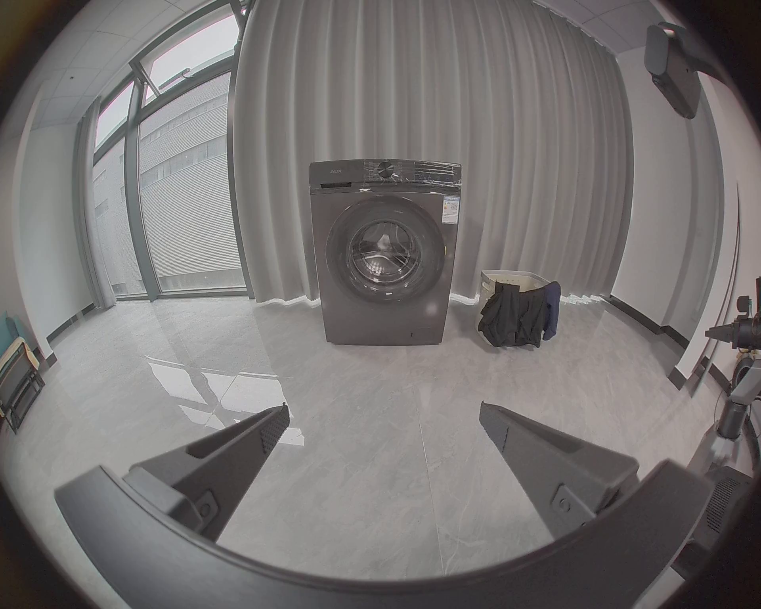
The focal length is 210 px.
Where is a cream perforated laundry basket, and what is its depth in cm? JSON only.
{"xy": [524, 280], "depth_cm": 107.9}
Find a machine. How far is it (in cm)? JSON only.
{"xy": [384, 216], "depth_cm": 75.9}
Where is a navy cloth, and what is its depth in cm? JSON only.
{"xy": [553, 288], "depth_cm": 83.5}
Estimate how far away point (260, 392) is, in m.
0.735
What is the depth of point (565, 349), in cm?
93.0
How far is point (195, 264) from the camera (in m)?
1.513
